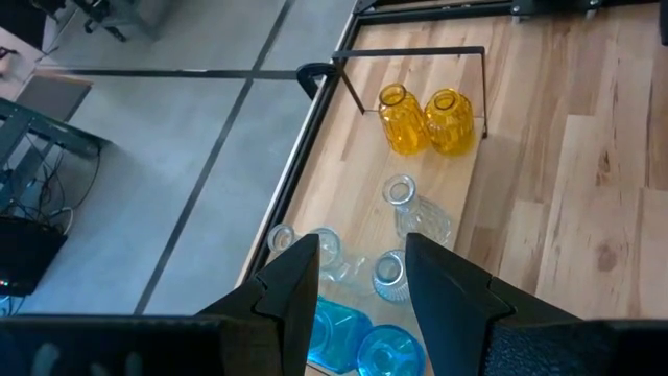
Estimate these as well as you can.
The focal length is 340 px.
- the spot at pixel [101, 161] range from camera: 102.0 inches
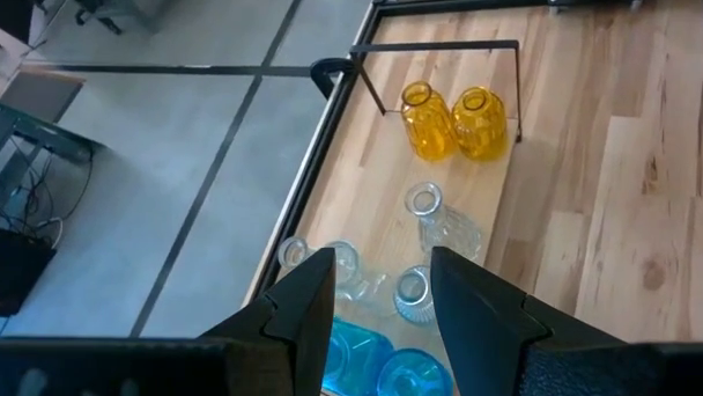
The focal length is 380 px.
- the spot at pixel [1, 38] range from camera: 160.1 inches
